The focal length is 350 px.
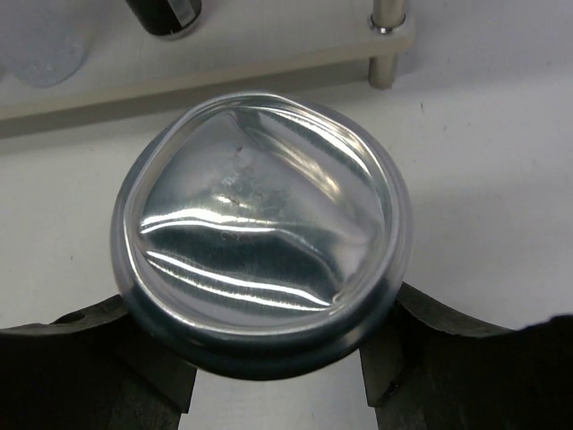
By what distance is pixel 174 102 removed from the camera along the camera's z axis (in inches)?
14.39

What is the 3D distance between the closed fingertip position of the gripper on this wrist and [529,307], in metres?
0.201

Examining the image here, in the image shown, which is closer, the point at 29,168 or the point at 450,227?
the point at 450,227

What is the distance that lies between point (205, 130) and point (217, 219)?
3.0 cm

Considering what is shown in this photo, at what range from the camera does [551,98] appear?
302 mm

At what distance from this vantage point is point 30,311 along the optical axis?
0.985 feet

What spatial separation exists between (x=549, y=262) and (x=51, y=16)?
43.3 cm

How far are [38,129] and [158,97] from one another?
0.460 feet

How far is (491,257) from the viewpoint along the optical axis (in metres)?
0.260

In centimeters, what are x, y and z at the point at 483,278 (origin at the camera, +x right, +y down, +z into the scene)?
(13.9, 4.7, 25.6)

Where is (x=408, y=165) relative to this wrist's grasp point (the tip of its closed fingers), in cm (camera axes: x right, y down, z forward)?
(10.3, -5.9, 14.9)

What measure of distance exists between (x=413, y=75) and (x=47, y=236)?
377mm

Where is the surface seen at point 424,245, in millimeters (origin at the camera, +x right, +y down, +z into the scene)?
(101, 24, 271)

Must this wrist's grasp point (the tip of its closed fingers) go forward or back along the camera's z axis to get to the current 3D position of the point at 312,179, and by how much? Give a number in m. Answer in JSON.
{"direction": "back", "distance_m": 0.051}

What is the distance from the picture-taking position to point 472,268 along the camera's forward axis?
259 millimetres

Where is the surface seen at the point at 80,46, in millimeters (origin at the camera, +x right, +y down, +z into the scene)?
(-193, -151, 314)

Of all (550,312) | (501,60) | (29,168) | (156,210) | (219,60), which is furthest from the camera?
(29,168)

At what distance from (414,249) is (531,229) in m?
0.088

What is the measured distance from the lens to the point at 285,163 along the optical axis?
10.0cm

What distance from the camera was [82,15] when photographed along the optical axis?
13.54 inches

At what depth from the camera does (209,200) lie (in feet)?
0.308

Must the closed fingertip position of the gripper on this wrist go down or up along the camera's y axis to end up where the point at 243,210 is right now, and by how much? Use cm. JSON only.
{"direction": "up", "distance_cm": 1.9}

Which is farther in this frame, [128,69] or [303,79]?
[303,79]

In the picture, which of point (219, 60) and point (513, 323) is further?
point (219, 60)

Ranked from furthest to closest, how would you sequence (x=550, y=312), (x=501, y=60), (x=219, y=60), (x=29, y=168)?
1. (x=29, y=168)
2. (x=501, y=60)
3. (x=219, y=60)
4. (x=550, y=312)

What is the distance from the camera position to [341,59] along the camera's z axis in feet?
0.935

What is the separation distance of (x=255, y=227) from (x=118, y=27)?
0.335 meters
